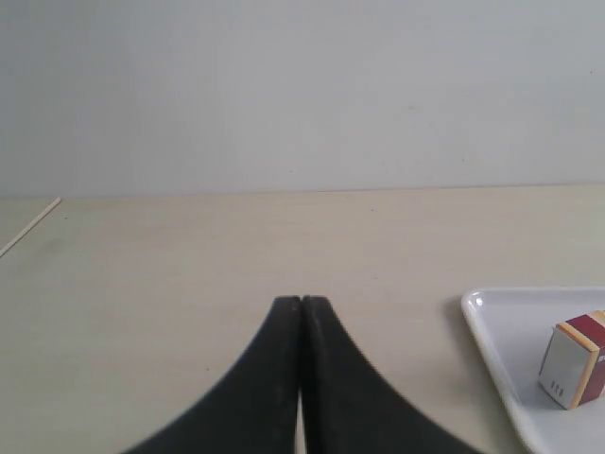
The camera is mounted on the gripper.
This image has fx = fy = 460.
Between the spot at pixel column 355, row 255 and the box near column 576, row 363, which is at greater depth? the spot at pixel column 355, row 255
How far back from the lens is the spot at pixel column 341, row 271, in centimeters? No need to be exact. 51 cm
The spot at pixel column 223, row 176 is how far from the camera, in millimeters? 696 mm
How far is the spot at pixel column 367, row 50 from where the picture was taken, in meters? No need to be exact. 0.61 m
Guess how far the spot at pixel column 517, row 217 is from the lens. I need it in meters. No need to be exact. 0.61 m
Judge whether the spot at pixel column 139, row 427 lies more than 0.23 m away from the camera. yes
